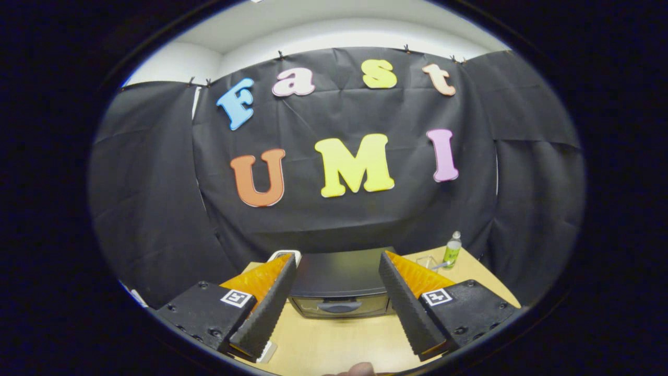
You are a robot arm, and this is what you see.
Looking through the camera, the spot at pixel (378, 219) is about 0.781 metres away.
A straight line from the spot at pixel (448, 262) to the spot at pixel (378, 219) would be 0.409 metres long.
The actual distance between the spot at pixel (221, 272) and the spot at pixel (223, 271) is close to 0.020 metres.
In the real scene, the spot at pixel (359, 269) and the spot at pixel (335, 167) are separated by 0.517 metres, point to point.
